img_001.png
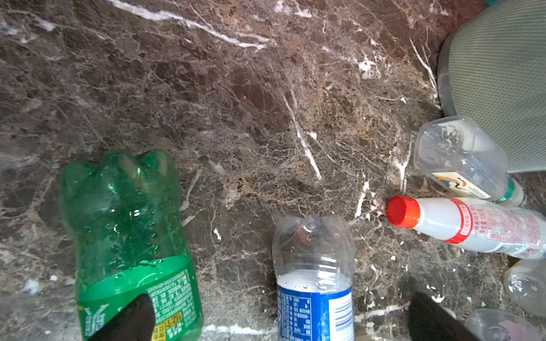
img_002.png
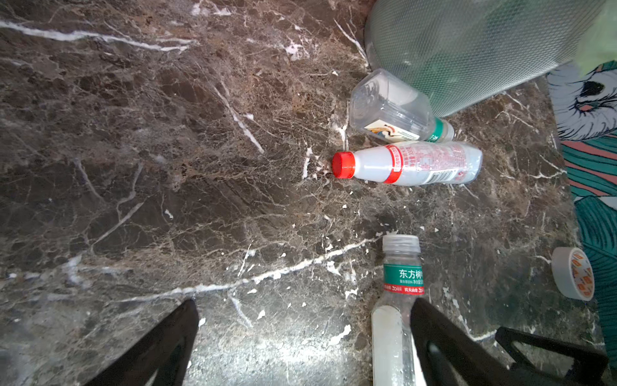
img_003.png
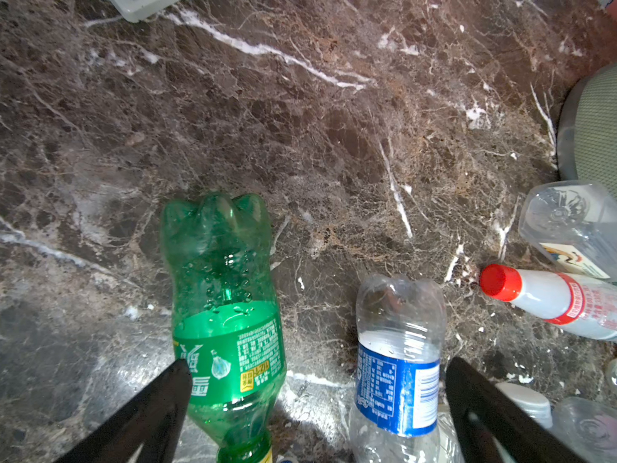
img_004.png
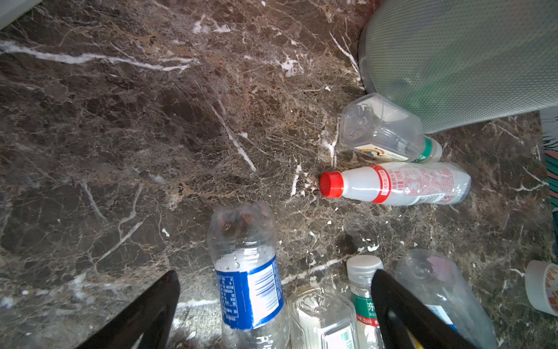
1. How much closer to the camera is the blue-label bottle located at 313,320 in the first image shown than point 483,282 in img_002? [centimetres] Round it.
17
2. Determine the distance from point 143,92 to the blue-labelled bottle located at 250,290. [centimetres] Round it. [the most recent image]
20
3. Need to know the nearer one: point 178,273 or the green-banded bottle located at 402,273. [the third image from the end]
point 178,273
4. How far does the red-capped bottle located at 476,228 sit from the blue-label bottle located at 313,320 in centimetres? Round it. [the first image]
21
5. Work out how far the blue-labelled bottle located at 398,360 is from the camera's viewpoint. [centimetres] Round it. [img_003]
17
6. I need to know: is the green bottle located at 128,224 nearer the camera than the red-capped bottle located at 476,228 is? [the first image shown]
Yes
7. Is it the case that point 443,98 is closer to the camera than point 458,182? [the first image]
No
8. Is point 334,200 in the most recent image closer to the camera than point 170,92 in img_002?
No
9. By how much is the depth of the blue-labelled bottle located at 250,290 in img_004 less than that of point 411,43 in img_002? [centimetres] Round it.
12
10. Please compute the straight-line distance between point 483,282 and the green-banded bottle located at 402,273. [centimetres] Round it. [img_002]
22
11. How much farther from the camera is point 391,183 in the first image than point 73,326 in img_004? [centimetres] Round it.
13
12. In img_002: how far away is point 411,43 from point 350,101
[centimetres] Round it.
10
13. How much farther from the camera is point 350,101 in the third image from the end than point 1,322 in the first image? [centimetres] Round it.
13
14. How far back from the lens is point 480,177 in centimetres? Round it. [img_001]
27
